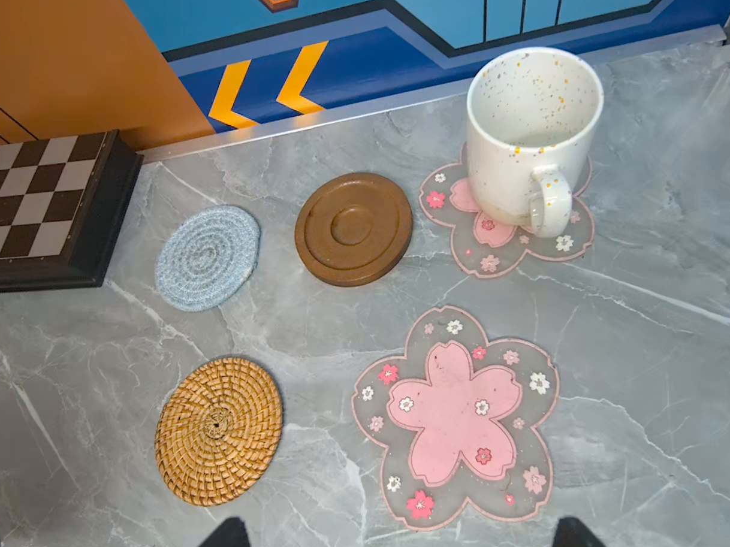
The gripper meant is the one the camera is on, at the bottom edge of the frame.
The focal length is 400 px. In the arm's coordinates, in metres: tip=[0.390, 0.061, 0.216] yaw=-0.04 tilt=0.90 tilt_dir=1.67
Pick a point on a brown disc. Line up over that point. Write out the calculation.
Brown disc: pixel (355, 220)
Going straight down, the gripper lands at: (454, 519)
Gap right in the picture ≈ -0.079 m
Gap up in the picture ≈ 0.232 m
Picture right, in the arm's axes = (cos(yaw), sin(yaw)) = (cos(-0.04), sin(-0.04)) = (0.999, -0.040)
Picture up, in the arm's axes = (-sin(yaw), cos(yaw)) = (0.040, 0.999)
Move = gap right × picture right + gap up × picture up = -0.079 × (0.999, -0.040) + 0.232 × (0.040, 0.999) = (-0.070, 0.235) m
New position = tip + move = (0.390, 0.061) + (-0.070, 0.235) = (0.320, 0.296) m
Distance to move = √((-0.070)² + 0.235²) = 0.245 m
Lined up before the move (within 0.02 m)? 0.245 ≥ 0.02, so no
